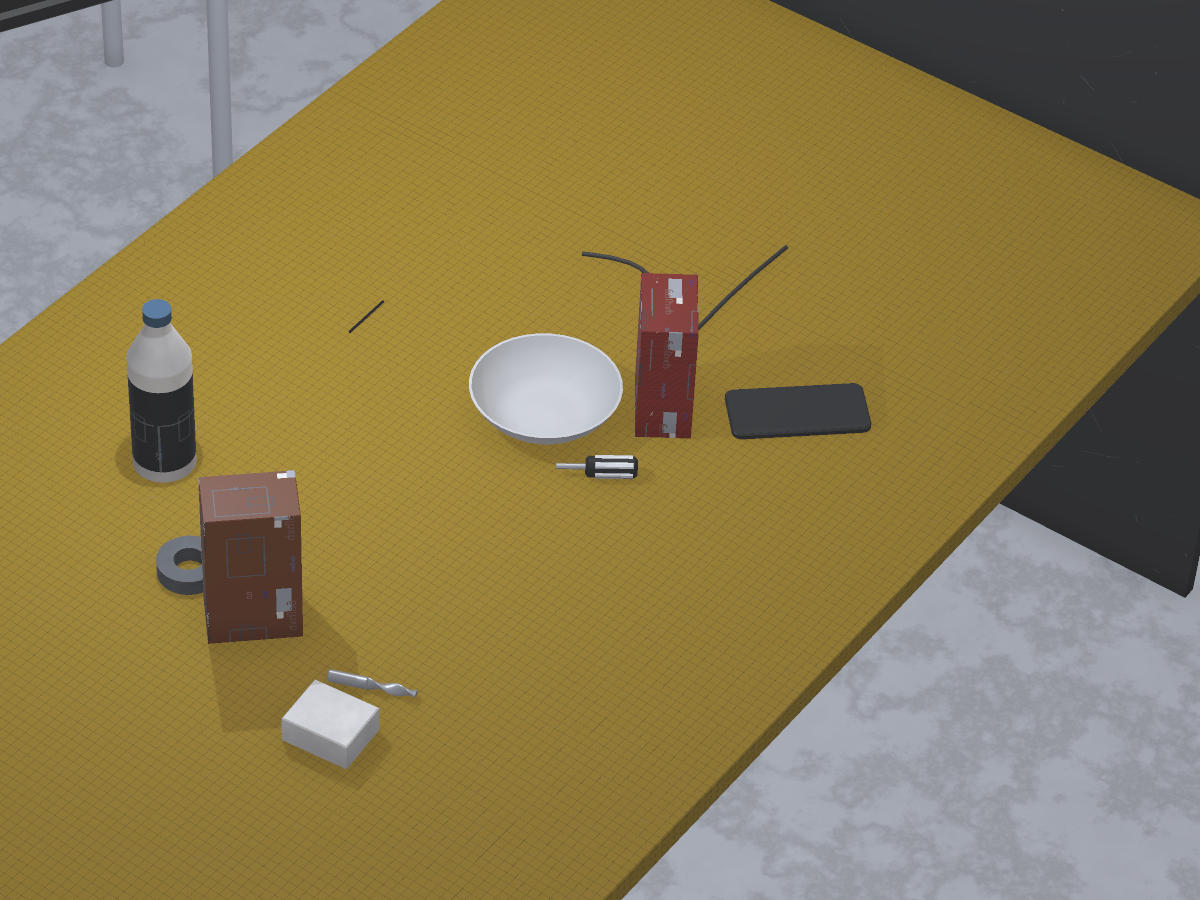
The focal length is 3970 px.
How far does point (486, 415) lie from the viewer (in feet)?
13.932

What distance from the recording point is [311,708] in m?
3.943

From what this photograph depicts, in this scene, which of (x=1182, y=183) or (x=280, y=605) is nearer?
(x=280, y=605)

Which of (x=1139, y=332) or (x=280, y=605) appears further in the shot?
(x=1139, y=332)

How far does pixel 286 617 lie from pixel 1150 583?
1.423m

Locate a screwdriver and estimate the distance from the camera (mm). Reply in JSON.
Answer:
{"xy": [606, 466], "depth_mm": 4227}

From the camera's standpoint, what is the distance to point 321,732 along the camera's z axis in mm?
3921

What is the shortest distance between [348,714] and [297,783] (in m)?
0.086

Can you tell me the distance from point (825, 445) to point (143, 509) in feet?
2.419

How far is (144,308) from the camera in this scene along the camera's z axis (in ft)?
13.418

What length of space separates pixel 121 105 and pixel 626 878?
2.134m

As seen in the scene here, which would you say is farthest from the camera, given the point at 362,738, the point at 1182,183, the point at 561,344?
the point at 1182,183

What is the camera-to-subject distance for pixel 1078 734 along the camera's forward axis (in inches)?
190.51

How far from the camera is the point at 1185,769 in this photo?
4.804m

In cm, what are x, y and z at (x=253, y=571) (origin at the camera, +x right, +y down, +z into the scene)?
(-34.8, 12.2, 398.4)

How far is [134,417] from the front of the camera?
13.675ft

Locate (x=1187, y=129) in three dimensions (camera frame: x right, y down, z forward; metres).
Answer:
(0.677, -0.369, 4.573)

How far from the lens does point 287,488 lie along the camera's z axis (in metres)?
3.966
